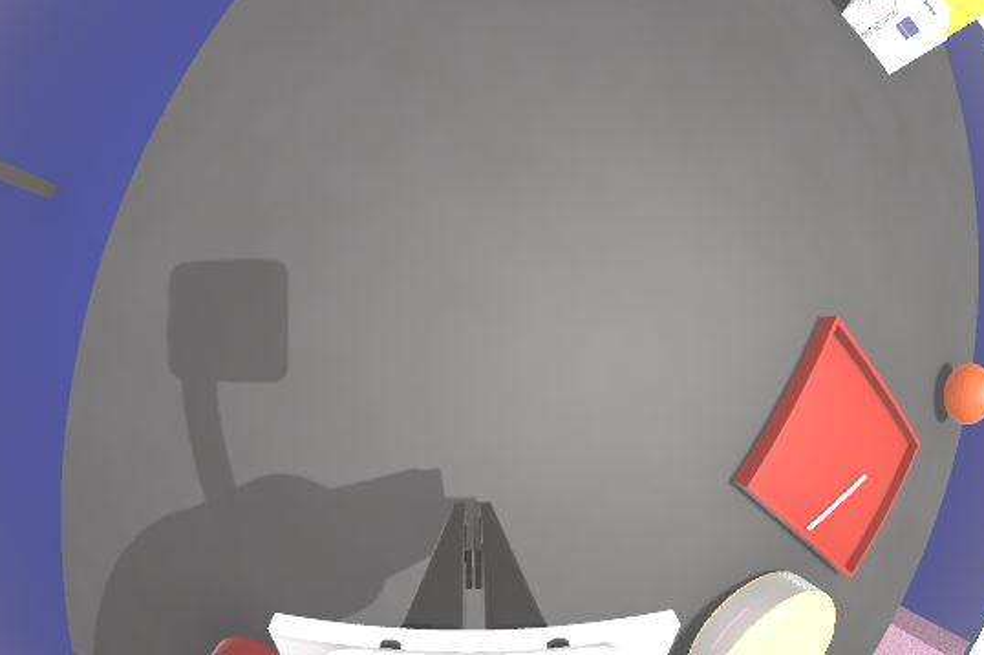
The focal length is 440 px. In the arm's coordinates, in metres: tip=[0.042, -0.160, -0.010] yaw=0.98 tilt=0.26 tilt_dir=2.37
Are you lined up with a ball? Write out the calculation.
Ball: at (966, 394)
Going straight down, the gripper lands at: (468, 486)
Error right in the picture: about 0.331 m
Error up in the picture: about 0.017 m
Picture right, in the arm's axes = (cos(yaw), sin(yaw)) = (cos(0.98), sin(0.98)) = (0.557, 0.830)
Picture up, in the arm's axes = (-sin(yaw), cos(yaw)) = (-0.830, 0.557)
Move = error right * picture right + error up * picture up = 0.331 * (0.557, 0.830) + 0.017 * (-0.830, 0.557) = (0.170, 0.284) m
Goal = tip + move = (0.042, -0.160) + (0.170, 0.284) = (0.212, 0.124) m
Length of the move = sqrt(0.170^2 + 0.284^2) = 0.331 m
Lined up (within 0.02 m)? 0.331 >= 0.02, so no
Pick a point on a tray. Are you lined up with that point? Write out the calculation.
Tray: at (833, 450)
Going straight down, the gripper lands at: (468, 486)
Error right in the picture: about 0.195 m
Error up in the picture: about -0.004 m
Picture right, in the arm's axes = (cos(yaw), sin(yaw)) = (cos(0.98), sin(0.98)) = (0.557, 0.830)
Picture up, in the arm's axes = (-sin(yaw), cos(yaw)) = (-0.830, 0.557)
Move = error right * picture right + error up * picture up = 0.195 * (0.557, 0.830) + (-0.004) * (-0.830, 0.557) = (0.112, 0.160) m
Goal = tip + move = (0.042, -0.160) + (0.112, 0.160) = (0.154, 0.000) m
Length of the move = sqrt(0.112^2 + 0.160^2) = 0.195 m
Lined up (within 0.02 m)? 0.195 >= 0.02, so no
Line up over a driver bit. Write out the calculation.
Driver bit: at (834, 504)
Going straight down, the gripper lands at: (468, 486)
Error right in the picture: about 0.202 m
Error up in the picture: about -0.035 m
Picture right, in the arm's axes = (cos(yaw), sin(yaw)) = (cos(0.98), sin(0.98)) = (0.557, 0.830)
Picture up, in the arm's axes = (-sin(yaw), cos(yaw)) = (-0.830, 0.557)
Move = error right * picture right + error up * picture up = 0.202 * (0.557, 0.830) + (-0.035) * (-0.830, 0.557) = (0.142, 0.148) m
Goal = tip + move = (0.042, -0.160) + (0.142, 0.148) = (0.184, -0.012) m
Length of the move = sqrt(0.142^2 + 0.148^2) = 0.205 m
Already lined up (within 0.02 m)? 0.205 >= 0.02, so no
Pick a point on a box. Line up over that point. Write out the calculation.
Box: at (882, 41)
Going straight down, the gripper lands at: (468, 486)
Error right in the picture: about 0.314 m
Error up in the picture: about 0.284 m
Picture right, in the arm's axes = (cos(yaw), sin(yaw)) = (cos(0.98), sin(0.98)) = (0.557, 0.830)
Picture up, in the arm's axes = (-sin(yaw), cos(yaw)) = (-0.830, 0.557)
Move = error right * picture right + error up * picture up = 0.314 * (0.557, 0.830) + 0.284 * (-0.830, 0.557) = (-0.061, 0.419) m
Goal = tip + move = (0.042, -0.160) + (-0.061, 0.419) = (-0.019, 0.259) m
Length of the move = sqrt((-0.061)^2 + 0.419^2) = 0.423 m
Already lined up (within 0.02 m)? 0.423 >= 0.02, so no
